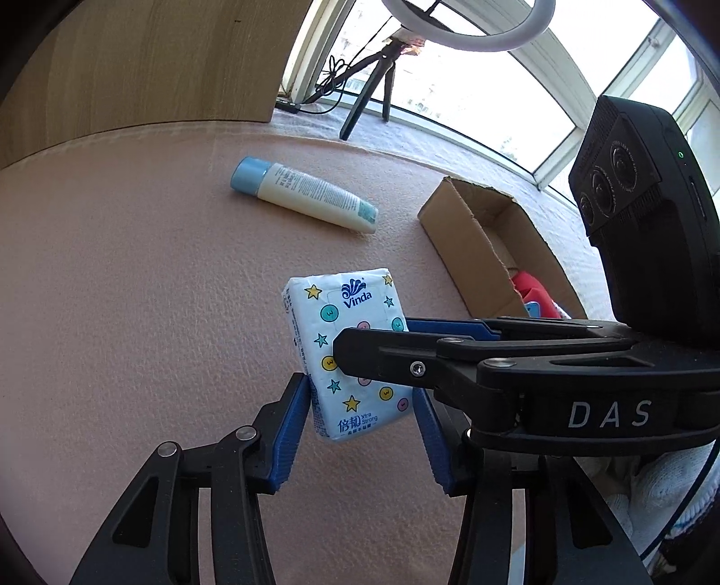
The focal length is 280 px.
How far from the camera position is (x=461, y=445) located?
6.9 cm

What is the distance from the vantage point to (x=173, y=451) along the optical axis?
61mm

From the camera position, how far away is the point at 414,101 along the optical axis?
503mm

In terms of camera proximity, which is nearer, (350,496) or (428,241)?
(350,496)

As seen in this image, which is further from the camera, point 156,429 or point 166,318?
point 166,318

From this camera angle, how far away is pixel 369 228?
0.251 m

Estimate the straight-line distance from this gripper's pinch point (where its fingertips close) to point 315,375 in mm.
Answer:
29

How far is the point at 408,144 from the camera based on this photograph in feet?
1.495

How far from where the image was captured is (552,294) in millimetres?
321

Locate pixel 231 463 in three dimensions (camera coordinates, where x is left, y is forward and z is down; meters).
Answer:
(0.035, 0.060, 0.043)

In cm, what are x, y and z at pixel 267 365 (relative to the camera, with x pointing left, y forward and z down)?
(6.0, 16.7, 3.8)

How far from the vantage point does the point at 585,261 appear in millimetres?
669

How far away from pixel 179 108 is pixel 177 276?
0.909 ft

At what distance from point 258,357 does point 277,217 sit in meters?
0.131

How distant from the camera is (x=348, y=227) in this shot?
0.811ft

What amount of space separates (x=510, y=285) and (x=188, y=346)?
9.98 inches

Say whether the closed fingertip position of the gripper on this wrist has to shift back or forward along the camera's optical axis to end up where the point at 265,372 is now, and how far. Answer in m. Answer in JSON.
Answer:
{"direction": "forward", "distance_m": 0.034}

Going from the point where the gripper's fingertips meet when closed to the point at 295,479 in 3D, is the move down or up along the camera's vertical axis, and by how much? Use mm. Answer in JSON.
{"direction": "down", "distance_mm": 68}

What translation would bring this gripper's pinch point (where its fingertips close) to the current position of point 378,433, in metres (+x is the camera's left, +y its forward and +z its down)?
(-0.012, 0.042, 0.051)

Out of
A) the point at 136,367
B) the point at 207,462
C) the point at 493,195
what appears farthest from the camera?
the point at 493,195

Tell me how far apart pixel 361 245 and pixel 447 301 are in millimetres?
101

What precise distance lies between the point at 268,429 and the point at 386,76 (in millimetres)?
529

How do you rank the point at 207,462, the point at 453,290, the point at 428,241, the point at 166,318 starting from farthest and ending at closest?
the point at 428,241 > the point at 453,290 > the point at 166,318 > the point at 207,462

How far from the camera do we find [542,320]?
0.383ft

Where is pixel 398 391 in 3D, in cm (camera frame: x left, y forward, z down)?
(-1.6, 11.8, 3.8)

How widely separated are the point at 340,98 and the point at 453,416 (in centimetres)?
56.1

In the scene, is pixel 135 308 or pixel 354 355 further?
pixel 135 308
